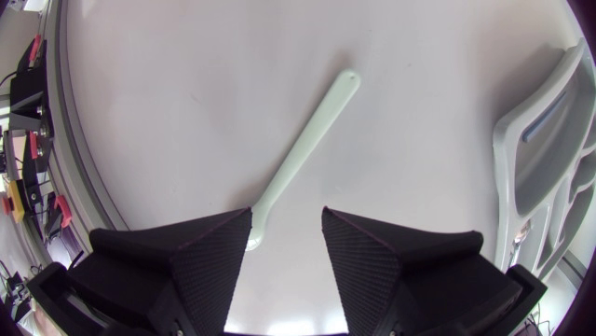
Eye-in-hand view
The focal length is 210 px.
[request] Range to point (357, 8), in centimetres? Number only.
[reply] 10.1
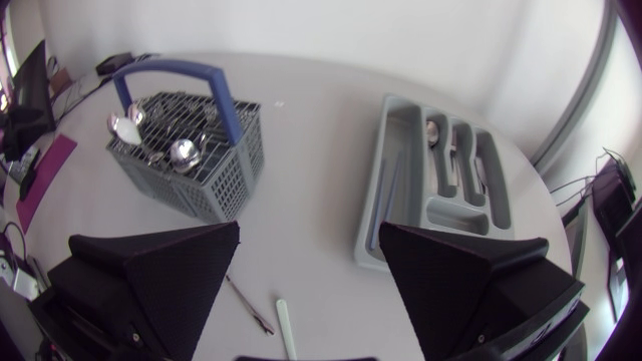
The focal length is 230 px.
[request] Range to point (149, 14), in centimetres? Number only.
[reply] 61.7
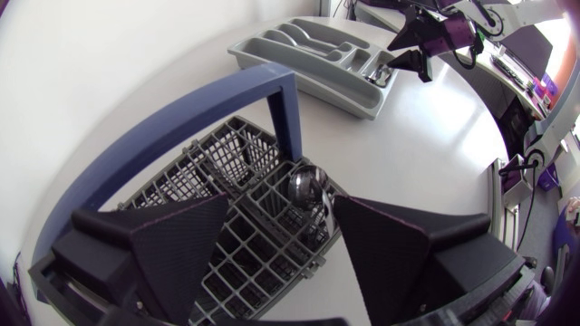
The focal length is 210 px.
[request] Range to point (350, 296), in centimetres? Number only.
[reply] 19.1
